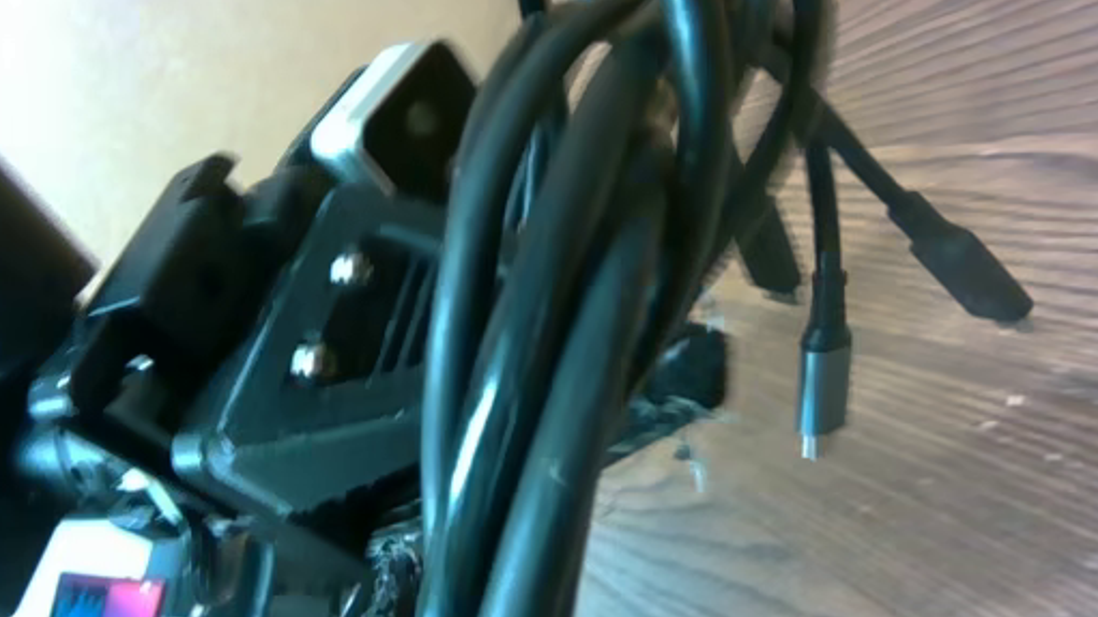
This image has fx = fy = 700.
The camera's distance to the black plug at (948, 250) comes out to 9.5 in.
The estimate for the length of the black plug at (948, 250) is 2.2 in.
